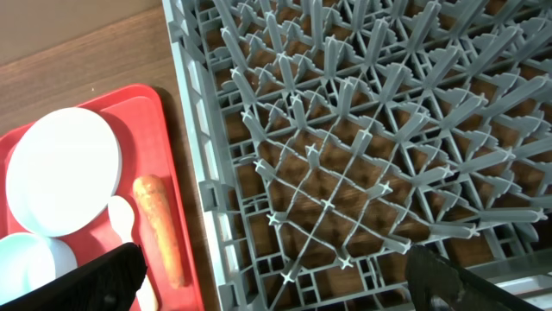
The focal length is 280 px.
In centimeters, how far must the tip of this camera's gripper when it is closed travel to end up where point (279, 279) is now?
25.4

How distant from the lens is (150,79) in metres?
0.423

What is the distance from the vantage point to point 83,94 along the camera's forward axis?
440mm

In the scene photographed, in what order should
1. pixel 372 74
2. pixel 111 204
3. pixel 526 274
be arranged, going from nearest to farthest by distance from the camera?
pixel 526 274 < pixel 372 74 < pixel 111 204

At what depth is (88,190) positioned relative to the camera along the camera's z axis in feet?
1.298

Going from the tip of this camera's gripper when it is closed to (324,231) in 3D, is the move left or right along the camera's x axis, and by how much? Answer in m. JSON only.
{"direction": "right", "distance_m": 0.061}

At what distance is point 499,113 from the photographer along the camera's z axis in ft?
1.013

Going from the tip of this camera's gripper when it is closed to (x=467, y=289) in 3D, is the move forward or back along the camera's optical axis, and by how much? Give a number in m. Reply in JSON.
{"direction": "back", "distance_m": 0.029}

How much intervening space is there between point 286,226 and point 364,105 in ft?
0.570

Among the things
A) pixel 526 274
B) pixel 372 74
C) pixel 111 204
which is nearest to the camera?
pixel 526 274

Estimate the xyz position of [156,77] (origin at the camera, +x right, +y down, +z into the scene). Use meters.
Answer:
(-0.176, -0.117, 0.421)

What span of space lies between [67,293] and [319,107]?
325 millimetres

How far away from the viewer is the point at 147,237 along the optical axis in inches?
14.46

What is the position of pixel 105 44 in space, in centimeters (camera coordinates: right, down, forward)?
(-27.4, -18.1, 45.4)

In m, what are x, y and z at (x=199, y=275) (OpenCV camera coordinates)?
(-0.091, 0.148, 0.345)

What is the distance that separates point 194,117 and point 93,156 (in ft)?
0.722

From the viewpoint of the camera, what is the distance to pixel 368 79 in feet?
1.163

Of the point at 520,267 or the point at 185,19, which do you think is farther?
the point at 185,19

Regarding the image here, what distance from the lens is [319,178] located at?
34.1 centimetres

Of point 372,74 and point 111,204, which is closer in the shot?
point 372,74

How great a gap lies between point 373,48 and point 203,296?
353 mm

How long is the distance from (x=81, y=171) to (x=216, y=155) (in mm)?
238

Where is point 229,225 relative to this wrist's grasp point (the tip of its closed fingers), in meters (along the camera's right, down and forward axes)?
(-0.045, 0.039, 0.196)

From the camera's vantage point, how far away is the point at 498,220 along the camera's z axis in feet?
0.909

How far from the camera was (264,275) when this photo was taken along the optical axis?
0.320 metres

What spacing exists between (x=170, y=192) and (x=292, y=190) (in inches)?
6.45
